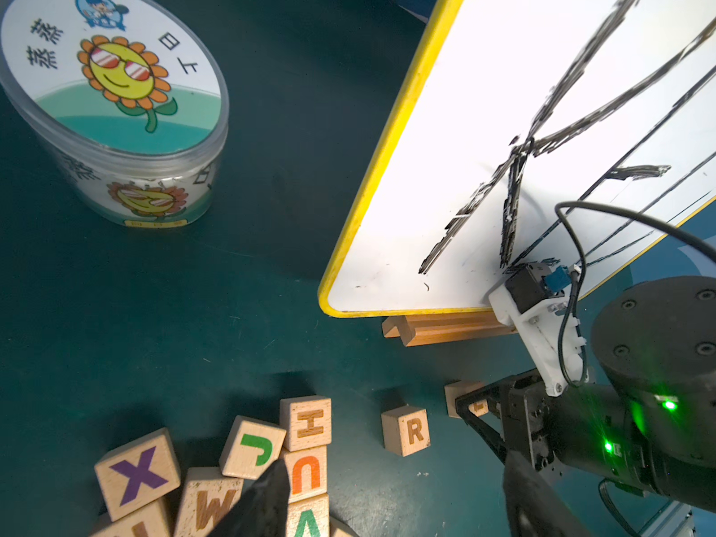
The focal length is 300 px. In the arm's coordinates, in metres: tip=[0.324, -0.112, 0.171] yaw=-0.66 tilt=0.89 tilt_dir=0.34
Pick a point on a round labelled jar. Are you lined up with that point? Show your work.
Round labelled jar: at (111, 78)
Going straight down, the gripper lands at: (284, 414)
Error right in the picture ≈ -0.102 m
Error up in the picture ≈ 0.143 m
Picture right, in the arm's axes = (cos(yaw), sin(yaw)) = (cos(-0.66), sin(-0.66)) = (0.790, -0.613)
Picture up, in the arm's axes = (-sin(yaw), cos(yaw)) = (0.613, 0.790)
Move = error right × picture right + error up × picture up = -0.102 × (0.790, -0.613) + 0.143 × (0.613, 0.790) = (0.007, 0.175) m
New position = tip + move = (0.324, -0.112) + (0.007, 0.175) = (0.331, 0.063) m
Distance to move = √(0.007² + 0.175²) = 0.175 m
Lined up (within 0.02 m)? 0.175 ≥ 0.02, so no
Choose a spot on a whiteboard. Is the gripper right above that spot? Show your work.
Whiteboard: at (658, 94)
Going straight down, the gripper lands at: (284, 414)
Error right in the picture ≈ 0.124 m
Error up in the picture ≈ 0.153 m
Picture right, in the arm's axes = (cos(yaw), sin(yaw)) = (cos(-0.66), sin(-0.66)) = (0.790, -0.613)
Picture up, in the arm's axes = (-sin(yaw), cos(yaw)) = (0.613, 0.790)
Move = error right × picture right + error up × picture up = 0.124 × (0.790, -0.613) + 0.153 × (0.613, 0.790) = (0.192, 0.045) m
New position = tip + move = (0.324, -0.112) + (0.192, 0.045) = (0.516, -0.067) m
Distance to move = √(0.192² + 0.045²) = 0.197 m
Lined up (within 0.02 m)? 0.197 ≥ 0.02, so no
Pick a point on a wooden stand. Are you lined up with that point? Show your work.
Wooden stand: at (452, 326)
Going straight down, the gripper lands at: (284, 414)
Error right in the picture ≈ 0.126 m
Error up in the picture ≈ 0.060 m
Picture right, in the arm's axes = (cos(yaw), sin(yaw)) = (cos(-0.66), sin(-0.66)) = (0.790, -0.613)
Picture up, in the arm's axes = (-sin(yaw), cos(yaw)) = (0.613, 0.790)
Move = error right × picture right + error up × picture up = 0.126 × (0.790, -0.613) + 0.060 × (0.613, 0.790) = (0.136, -0.030) m
New position = tip + move = (0.324, -0.112) + (0.136, -0.030) = (0.460, -0.142) m
Distance to move = √(0.136² + (-0.030)²) = 0.139 m
Lined up (within 0.02 m)? 0.139 ≥ 0.02, so no
